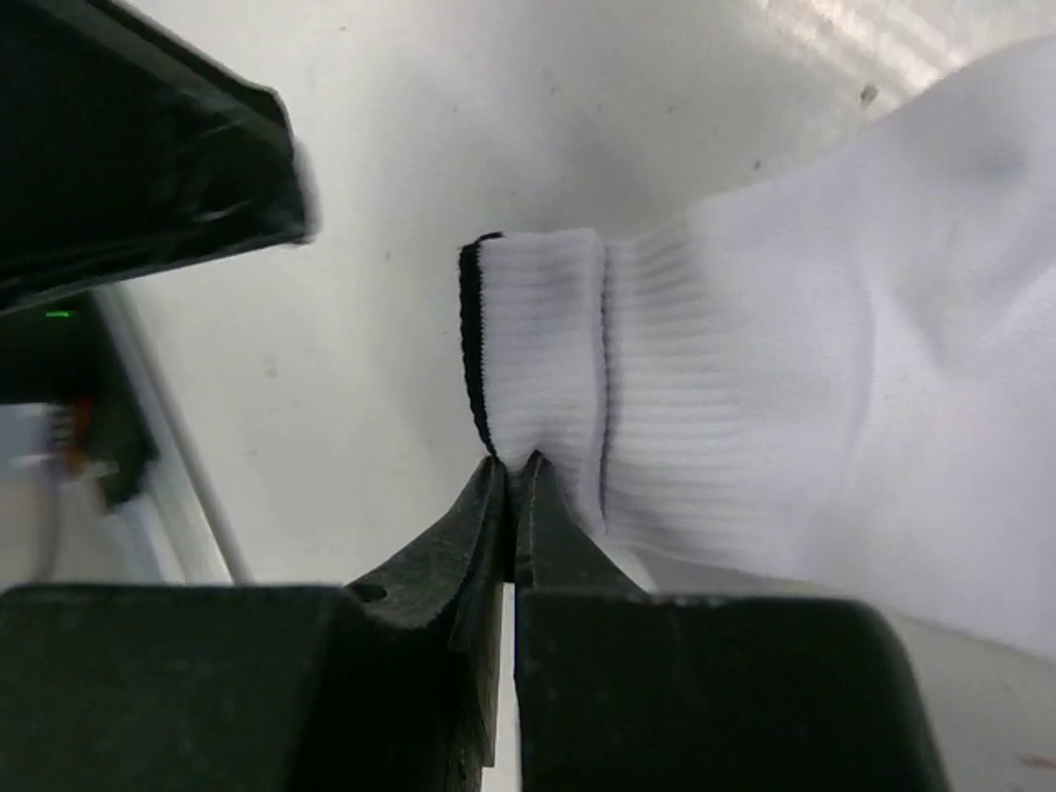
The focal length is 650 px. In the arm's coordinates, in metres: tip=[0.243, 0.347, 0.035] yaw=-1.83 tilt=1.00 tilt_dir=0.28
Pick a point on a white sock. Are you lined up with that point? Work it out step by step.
White sock: at (794, 383)
Where the gripper would land, going straight down: (581, 459)
Gap right in the image ≈ 0.057 m
Gap up in the image ≈ 0.021 m
Image right, in the arm's axes = (cos(yaw), sin(yaw)) = (cos(-1.83), sin(-1.83)) = (-0.256, -0.967)
Image up, in the arm's axes = (-sin(yaw), cos(yaw)) = (0.967, -0.256)
Move = gap right × image right + gap up × image up = 0.057 × (-0.256, -0.967) + 0.021 × (0.967, -0.256) = (0.006, -0.060) m
Goal = tip + move = (0.243, 0.347) + (0.006, -0.060) = (0.249, 0.287) m
Distance to move = √(0.006² + (-0.060)²) = 0.060 m
Lined up (within 0.02 m)? 0.060 ≥ 0.02, so no
